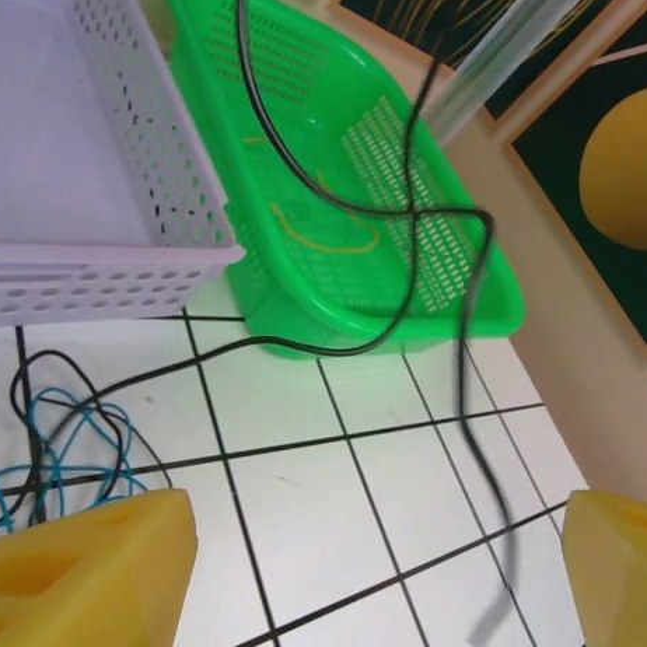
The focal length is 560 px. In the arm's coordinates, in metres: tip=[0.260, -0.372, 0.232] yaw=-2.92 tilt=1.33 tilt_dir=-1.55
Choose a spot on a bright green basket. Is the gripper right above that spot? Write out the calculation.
Bright green basket: pixel (287, 276)
Going straight down, the gripper lands: below the picture
Offset right in the picture ≈ 0.032 m
Offset up in the picture ≈ 0.197 m
Picture right, in the arm's axes = (cos(yaw), sin(yaw)) = (cos(-2.92), sin(-2.92)) = (-0.976, -0.220)
Picture up, in the arm's axes = (-sin(yaw), cos(yaw)) = (0.220, -0.976)
Move = offset right × picture right + offset up × picture up = 0.032 × (-0.976, -0.220) + 0.197 × (0.220, -0.976) = (0.012, -0.199) m
New position = tip + move = (0.260, -0.372) + (0.012, -0.199) = (0.272, -0.571) m
Distance to move = √(0.012² + (-0.199)²) = 0.199 m
Lined up (within 0.02 m)? 0.199 ≥ 0.02, so no
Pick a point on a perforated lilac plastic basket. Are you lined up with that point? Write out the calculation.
Perforated lilac plastic basket: pixel (76, 198)
Going straight down, the gripper lands: below the picture
Offset right in the picture ≈ -0.088 m
Offset up in the picture ≈ 0.274 m
Picture right, in the arm's axes = (cos(yaw), sin(yaw)) = (cos(-2.92), sin(-2.92)) = (-0.976, -0.220)
Picture up, in the arm's axes = (-sin(yaw), cos(yaw)) = (0.220, -0.976)
Move = offset right × picture right + offset up × picture up = -0.088 × (-0.976, -0.220) + 0.274 × (0.220, -0.976) = (0.146, -0.248) m
New position = tip + move = (0.260, -0.372) + (0.146, -0.248) = (0.406, -0.620) m
Distance to move = √(0.146² + (-0.248)²) = 0.288 m
Lined up (within 0.02 m)? 0.288 ≥ 0.02, so no
